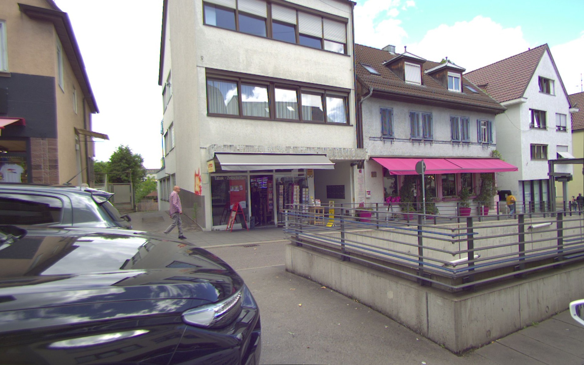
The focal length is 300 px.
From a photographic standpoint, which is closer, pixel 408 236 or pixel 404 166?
pixel 408 236

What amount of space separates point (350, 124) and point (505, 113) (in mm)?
16237

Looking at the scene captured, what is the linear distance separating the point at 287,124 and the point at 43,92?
8.52 metres

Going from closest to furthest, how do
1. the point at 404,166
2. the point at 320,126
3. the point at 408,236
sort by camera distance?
the point at 408,236 < the point at 320,126 < the point at 404,166

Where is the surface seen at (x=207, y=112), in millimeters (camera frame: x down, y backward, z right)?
(-2778, -11960, -3466)

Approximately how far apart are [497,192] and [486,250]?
1960 cm

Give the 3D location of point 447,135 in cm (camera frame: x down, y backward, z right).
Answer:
(-303, -1915, 982)

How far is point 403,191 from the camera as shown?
1678 centimetres

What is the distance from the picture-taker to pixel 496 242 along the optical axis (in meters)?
8.61

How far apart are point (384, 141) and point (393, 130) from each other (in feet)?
3.03

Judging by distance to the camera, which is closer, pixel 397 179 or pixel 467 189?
pixel 397 179

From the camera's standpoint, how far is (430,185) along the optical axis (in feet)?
62.5

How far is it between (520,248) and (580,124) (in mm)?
37797

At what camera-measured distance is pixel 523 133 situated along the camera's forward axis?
76.7 feet

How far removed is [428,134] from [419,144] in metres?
1.06

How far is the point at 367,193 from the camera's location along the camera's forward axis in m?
15.7

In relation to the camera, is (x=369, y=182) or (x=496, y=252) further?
(x=369, y=182)

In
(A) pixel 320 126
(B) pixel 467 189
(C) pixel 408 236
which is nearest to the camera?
(C) pixel 408 236

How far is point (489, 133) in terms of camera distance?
21.5m

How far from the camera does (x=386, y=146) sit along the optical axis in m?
16.5

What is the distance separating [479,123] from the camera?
69.6 ft

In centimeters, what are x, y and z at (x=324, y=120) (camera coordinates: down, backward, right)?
(-302, -1465, 147)

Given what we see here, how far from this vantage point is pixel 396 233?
6550 mm
